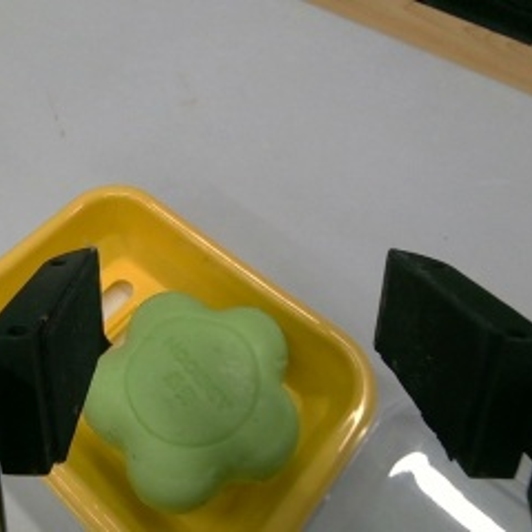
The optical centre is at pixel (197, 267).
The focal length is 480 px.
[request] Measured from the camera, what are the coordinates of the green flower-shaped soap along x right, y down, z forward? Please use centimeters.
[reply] (0.2, 3.5, 13.5)
